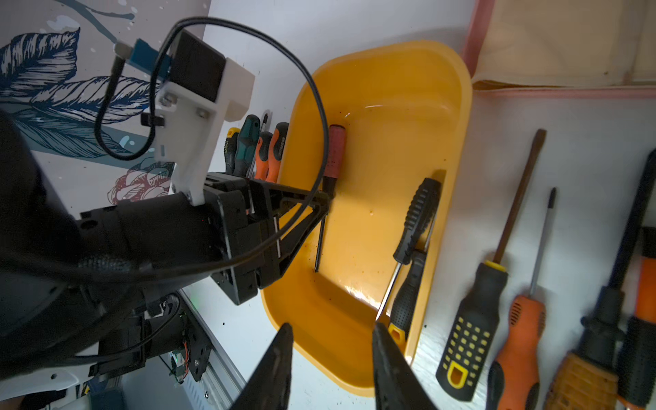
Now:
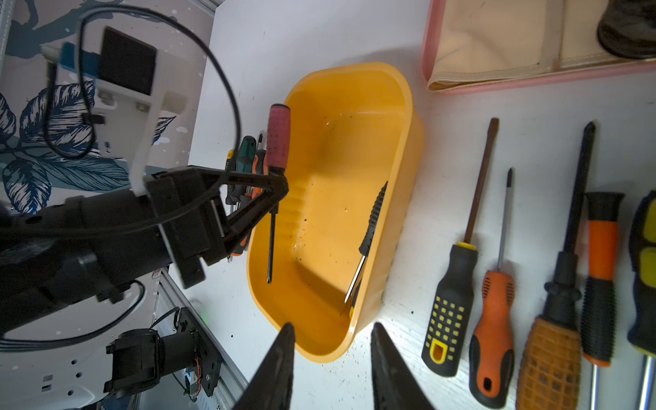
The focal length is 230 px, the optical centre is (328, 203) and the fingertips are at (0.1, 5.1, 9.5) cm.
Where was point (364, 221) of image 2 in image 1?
[399, 225]
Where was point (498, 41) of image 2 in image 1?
[559, 41]
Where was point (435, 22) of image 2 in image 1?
[484, 10]
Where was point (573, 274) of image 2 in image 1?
[617, 313]
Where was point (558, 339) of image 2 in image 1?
[596, 381]
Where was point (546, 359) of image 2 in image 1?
[579, 400]
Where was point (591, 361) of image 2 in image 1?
[625, 404]
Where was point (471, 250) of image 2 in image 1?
[501, 272]
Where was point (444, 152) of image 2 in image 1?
[478, 160]
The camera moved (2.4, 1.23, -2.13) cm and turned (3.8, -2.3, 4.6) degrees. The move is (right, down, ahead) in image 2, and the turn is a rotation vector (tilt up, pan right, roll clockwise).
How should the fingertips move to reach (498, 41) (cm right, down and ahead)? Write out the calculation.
Match in image 1: (559, 41)
Lens distortion: small
With the camera's turn undone = (559, 41) rotated by (-3.8, 2.3, -4.6) degrees = (554, 39)
Shift in x = 554 - 498 = 56 px
Pixels from centre = 554 - 328 = 226 px
Depth = (focal length × move right - pixels from centre × move ahead) / shift = (230 × 2.4 - 226 × (-2.13)) / 56 = (552 - (-481.38)) / 56 = 1033.38 / 56 = 18.5 cm
Right of the camera ≈ 13.7 cm
Down from the camera ≈ -12.2 cm
Offset = (right, down, depth) - fingertips = (13.7, -12.2, 18.5) - (0.1, 5.1, 9.5) = (13.6, -17.3, 9.0) cm
Between the fingers? no
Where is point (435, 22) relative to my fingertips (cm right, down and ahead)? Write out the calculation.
Match in image 1: (484, 10)
Lens distortion: small
With the camera's turn undone = (484, 10) rotated by (-3.8, 2.3, -4.6) degrees = (474, 18)
Shift in x = 474 - 435 = 39 px
Pixels from centre = 474 - 328 = 146 px
Depth = (focal length × move right - pixels from centre × move ahead) / shift = (230 × 2.4 - 146 × (-2.13)) / 39 = (552 - (-310.98)) / 39 = 862.98 / 39 = 22.1 cm
Right of the camera ≈ 10.3 cm
Down from the camera ≈ -16.2 cm
Offset = (right, down, depth) - fingertips = (10.3, -16.2, 22.1) - (0.1, 5.1, 9.5) = (10.2, -21.3, 12.6) cm
Between the fingers? no
